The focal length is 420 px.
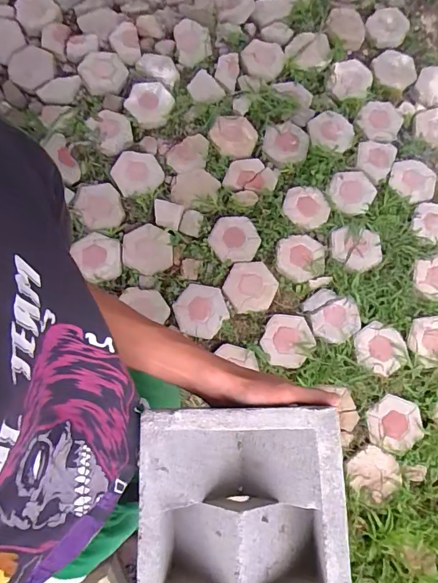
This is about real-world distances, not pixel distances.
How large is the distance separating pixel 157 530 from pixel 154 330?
0.200 meters

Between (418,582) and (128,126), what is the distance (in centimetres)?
201.8

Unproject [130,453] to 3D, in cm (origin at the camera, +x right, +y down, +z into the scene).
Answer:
(-9.0, 16.6, 41.4)

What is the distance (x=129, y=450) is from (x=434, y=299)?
1.574m

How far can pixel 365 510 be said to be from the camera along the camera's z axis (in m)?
1.372

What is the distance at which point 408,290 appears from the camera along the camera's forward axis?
1.670m

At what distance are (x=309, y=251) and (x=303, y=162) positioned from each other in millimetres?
419

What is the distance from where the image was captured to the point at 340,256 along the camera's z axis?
1.709 meters

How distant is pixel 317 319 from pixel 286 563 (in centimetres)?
126.3

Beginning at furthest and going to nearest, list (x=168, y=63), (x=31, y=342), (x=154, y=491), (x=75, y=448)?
1. (x=168, y=63)
2. (x=154, y=491)
3. (x=75, y=448)
4. (x=31, y=342)

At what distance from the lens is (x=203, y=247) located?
1705mm

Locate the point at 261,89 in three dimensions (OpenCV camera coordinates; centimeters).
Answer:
(18.2, -86.6, 186.9)

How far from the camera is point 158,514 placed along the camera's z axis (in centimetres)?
39.7

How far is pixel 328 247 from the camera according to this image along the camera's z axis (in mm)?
1726

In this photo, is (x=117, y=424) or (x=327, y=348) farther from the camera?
(x=327, y=348)

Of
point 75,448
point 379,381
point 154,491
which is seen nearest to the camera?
point 75,448

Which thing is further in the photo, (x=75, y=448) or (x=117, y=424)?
(x=117, y=424)

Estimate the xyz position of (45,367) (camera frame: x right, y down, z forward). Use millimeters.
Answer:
(-131, 58, 310)

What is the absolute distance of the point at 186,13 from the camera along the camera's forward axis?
197.4 cm

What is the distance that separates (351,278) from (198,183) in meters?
0.745

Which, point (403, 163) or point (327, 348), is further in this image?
point (403, 163)

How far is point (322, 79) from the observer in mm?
1919

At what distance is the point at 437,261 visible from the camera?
5.636ft
